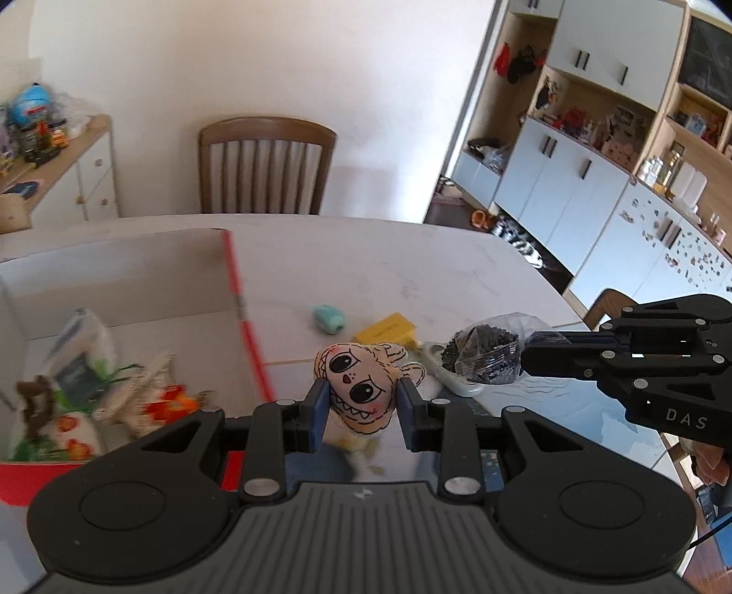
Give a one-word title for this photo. Grippers
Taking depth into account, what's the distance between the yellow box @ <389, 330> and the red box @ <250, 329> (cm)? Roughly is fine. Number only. 18
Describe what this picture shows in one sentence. A black gripper holds a small pouch with a cartoon face above a white table with an open box and other small items, while another gripper on the right holds a clear bag with dark contents.
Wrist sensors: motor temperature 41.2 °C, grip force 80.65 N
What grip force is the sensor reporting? 80.65 N
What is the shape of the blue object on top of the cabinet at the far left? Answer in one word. Round
